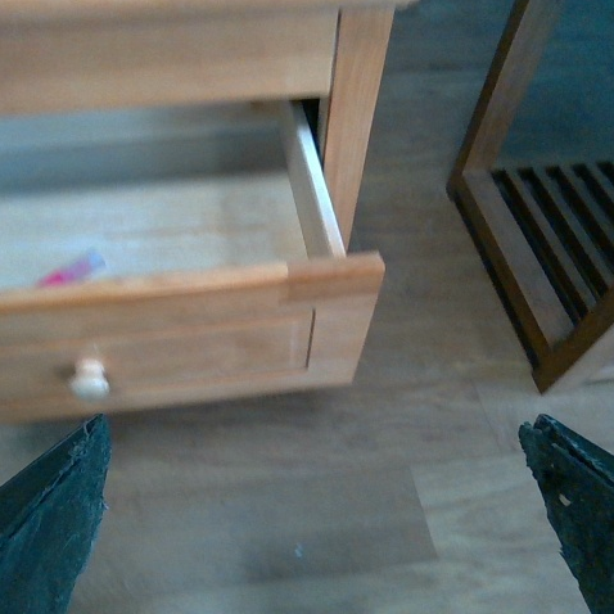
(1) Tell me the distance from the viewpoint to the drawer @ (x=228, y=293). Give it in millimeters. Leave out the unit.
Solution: 300
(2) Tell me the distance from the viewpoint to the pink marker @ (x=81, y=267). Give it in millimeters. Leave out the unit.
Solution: 391
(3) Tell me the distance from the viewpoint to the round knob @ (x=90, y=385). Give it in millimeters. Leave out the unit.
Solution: 337
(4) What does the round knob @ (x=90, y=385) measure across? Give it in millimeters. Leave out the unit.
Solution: 23
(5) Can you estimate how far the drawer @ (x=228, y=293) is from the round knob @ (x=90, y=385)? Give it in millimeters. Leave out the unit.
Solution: 117
